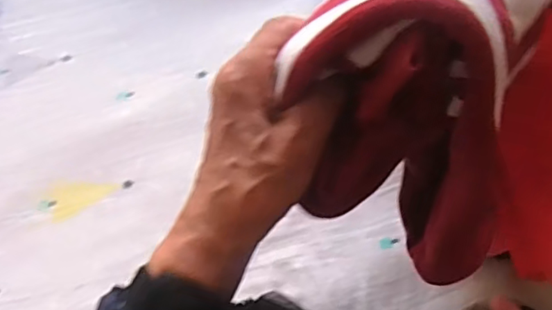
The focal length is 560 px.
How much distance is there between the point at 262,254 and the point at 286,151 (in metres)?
0.317

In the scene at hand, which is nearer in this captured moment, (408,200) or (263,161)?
(263,161)

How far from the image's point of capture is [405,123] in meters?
0.296

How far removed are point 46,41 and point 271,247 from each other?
1.435 feet

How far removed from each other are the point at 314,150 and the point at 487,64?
0.105 meters

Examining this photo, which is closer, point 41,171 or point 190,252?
point 190,252

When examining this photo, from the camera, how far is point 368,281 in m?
0.552

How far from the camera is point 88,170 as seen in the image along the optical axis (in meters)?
0.706

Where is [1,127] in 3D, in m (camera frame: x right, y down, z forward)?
(-0.326, -0.032, 0.760)

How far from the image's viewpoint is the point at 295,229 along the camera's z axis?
0.602 meters

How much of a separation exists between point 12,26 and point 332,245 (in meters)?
0.544

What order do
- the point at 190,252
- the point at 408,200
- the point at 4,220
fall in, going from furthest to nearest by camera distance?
the point at 4,220 > the point at 408,200 > the point at 190,252

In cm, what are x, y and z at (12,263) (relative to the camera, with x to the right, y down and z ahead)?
(-27.6, 11.9, 66.4)

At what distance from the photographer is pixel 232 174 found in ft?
0.976

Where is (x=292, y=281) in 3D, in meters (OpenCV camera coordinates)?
(0.021, 0.131, 0.574)

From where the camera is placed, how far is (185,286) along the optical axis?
290 mm

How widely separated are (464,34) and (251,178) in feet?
0.424

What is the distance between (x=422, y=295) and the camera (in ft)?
1.750

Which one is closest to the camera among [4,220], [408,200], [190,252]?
[190,252]

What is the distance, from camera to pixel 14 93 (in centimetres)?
78.0

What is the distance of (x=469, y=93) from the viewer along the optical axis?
261mm

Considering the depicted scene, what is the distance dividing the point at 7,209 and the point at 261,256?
303mm
